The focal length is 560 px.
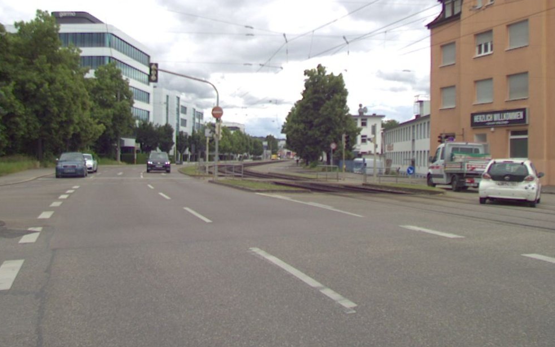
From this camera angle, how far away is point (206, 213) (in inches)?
457

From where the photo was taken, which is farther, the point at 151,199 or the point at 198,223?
the point at 151,199

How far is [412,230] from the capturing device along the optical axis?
30.1 ft

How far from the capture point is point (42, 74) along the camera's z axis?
152 ft

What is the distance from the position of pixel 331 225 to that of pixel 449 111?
35.1 meters

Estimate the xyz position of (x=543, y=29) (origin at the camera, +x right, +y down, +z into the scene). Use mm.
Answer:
(15498, -8251, 34025)

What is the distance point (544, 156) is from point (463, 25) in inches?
441

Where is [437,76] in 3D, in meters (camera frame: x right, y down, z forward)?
(12.08, -7.21, 43.61)

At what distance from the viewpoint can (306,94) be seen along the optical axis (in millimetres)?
71477

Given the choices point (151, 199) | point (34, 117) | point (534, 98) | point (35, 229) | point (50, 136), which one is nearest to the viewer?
point (35, 229)

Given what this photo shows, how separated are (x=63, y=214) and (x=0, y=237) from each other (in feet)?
9.97

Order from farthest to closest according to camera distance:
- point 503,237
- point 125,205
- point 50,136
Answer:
1. point 50,136
2. point 125,205
3. point 503,237

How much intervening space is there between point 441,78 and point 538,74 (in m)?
9.36

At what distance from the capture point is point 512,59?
119ft

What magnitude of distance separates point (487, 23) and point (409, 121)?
38473 millimetres

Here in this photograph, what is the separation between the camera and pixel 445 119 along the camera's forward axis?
4293 cm

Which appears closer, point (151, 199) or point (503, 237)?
point (503, 237)

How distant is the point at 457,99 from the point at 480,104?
281 cm

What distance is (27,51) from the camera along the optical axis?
48.0 m

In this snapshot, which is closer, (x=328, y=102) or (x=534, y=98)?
(x=534, y=98)

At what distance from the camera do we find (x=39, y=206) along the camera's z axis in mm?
13965

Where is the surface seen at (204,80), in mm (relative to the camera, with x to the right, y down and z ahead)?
(-3913, -4840, 29685)

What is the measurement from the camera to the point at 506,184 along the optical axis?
17.3 m
